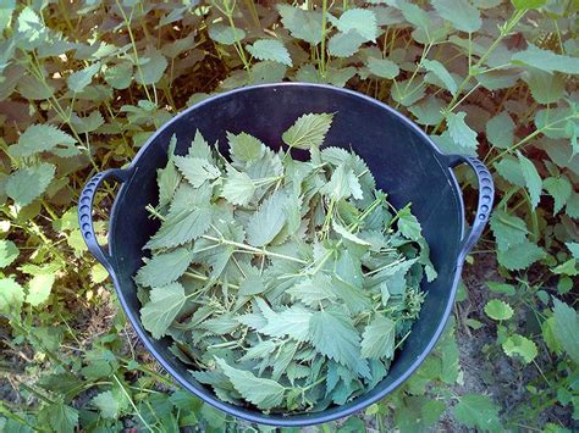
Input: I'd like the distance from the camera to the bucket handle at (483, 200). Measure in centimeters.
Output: About 87.7 centimeters.
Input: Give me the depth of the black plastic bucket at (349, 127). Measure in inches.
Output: About 42.2 inches.
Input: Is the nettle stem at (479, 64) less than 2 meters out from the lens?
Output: Yes.
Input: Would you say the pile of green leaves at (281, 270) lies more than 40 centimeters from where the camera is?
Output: Yes.
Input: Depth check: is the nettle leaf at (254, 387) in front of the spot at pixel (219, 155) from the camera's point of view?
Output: Yes.
